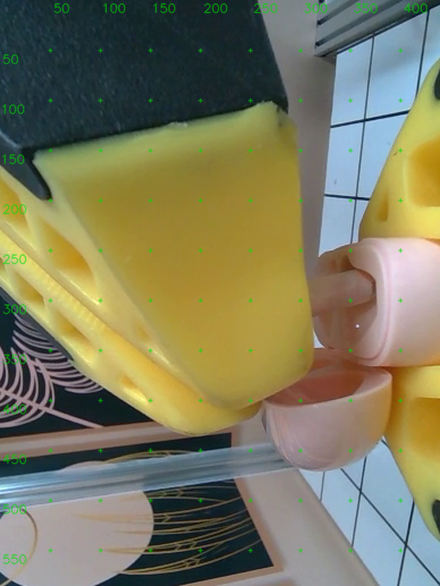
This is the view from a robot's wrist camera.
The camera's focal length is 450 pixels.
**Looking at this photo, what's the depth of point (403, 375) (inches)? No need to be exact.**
3 inches

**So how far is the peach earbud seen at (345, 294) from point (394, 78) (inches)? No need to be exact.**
22 inches

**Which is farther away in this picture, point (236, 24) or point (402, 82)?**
point (402, 82)

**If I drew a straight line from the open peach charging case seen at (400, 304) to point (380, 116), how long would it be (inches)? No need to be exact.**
23 inches

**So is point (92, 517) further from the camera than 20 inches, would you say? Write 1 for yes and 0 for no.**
1

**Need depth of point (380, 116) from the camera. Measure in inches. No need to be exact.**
22 inches

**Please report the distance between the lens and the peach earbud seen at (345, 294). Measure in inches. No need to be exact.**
3 inches

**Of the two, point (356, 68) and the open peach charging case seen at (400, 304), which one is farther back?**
point (356, 68)

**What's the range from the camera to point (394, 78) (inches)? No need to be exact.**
21 inches

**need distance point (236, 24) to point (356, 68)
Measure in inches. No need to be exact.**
25 inches

